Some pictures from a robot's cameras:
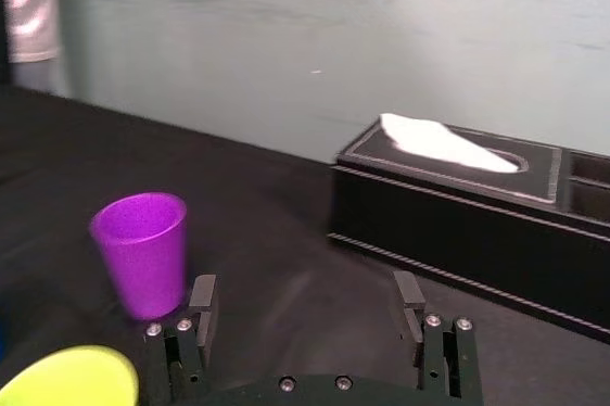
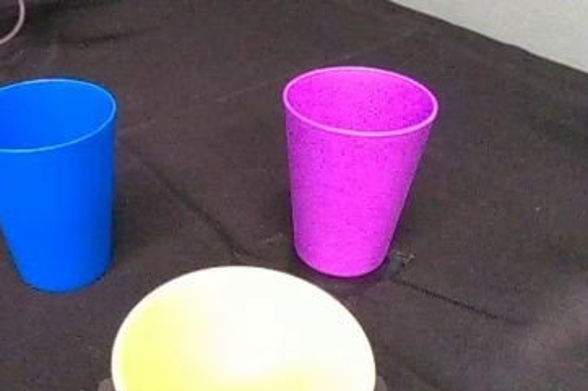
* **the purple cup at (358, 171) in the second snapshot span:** 0.097 m
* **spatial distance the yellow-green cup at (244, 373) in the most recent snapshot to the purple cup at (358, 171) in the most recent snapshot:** 0.106 m
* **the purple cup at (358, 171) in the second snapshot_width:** 0.053 m
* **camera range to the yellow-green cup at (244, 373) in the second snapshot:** 0.187 m
